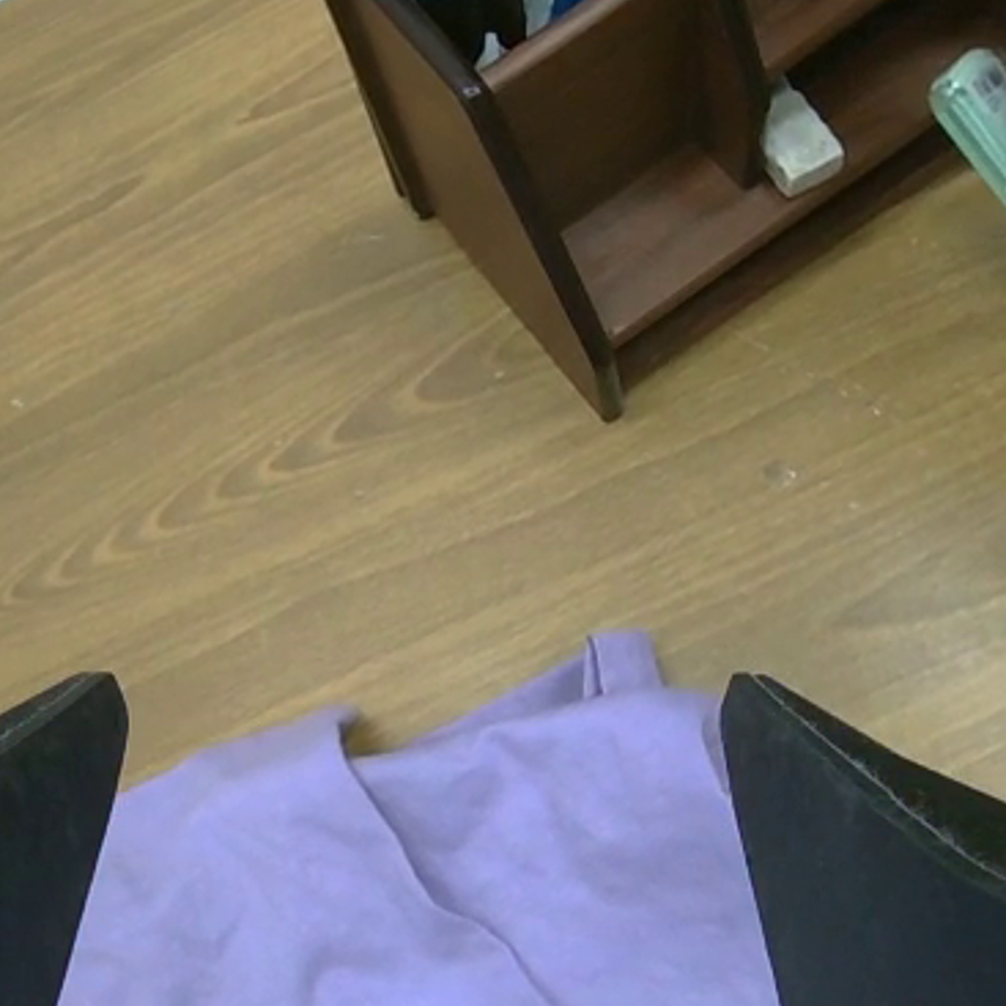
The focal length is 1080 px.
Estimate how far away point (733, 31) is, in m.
0.30
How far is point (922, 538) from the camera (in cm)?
35.2
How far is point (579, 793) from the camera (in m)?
0.32
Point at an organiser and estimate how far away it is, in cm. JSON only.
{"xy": [587, 165], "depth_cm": 34.4}
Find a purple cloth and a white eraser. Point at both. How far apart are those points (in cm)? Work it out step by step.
Purple cloth: at (453, 968), depth ≈ 32.9 cm
White eraser: at (801, 152), depth ≈ 34.2 cm
Gap across the image ≈ 27.9 cm
Depth gap = 34.2 − 32.9 = 1.3 cm
Total distance = √(gap across the image² + depth gap²) = √(27.9² + 1.3²) = 27.9 cm
